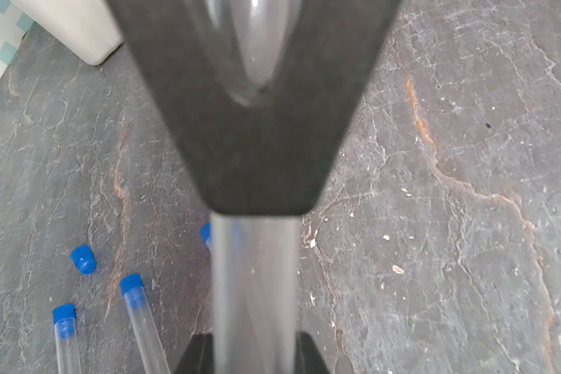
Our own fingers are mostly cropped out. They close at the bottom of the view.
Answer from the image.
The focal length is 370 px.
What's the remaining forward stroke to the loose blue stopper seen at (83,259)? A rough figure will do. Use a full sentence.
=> The forward distance from the fingertips along the approach axis to the loose blue stopper seen at (83,259) is 17 cm.
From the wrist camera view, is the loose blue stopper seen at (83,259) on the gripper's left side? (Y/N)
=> Y
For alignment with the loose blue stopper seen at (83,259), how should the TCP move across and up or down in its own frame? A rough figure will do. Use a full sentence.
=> To center the loose blue stopper seen at (83,259) on the tool axis, the gripper moves 14 cm to the left and 13 cm down.
